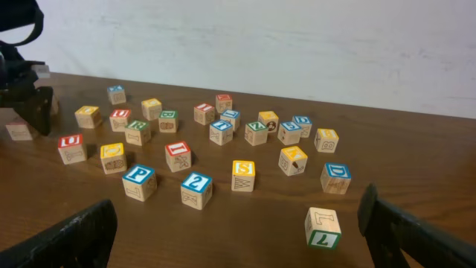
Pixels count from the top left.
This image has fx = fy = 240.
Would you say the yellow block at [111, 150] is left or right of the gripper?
Pretty sure it's left.

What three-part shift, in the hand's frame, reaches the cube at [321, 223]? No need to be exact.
Go 92 mm right, 125 mm down and 124 mm forward.

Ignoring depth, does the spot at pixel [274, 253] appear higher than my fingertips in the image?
No.

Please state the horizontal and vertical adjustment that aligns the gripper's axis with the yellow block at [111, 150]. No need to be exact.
To center the yellow block at [111, 150] on the tool axis, the gripper moves 177 mm left and 92 mm down.

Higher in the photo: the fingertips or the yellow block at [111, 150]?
The yellow block at [111, 150] is higher in the photo.

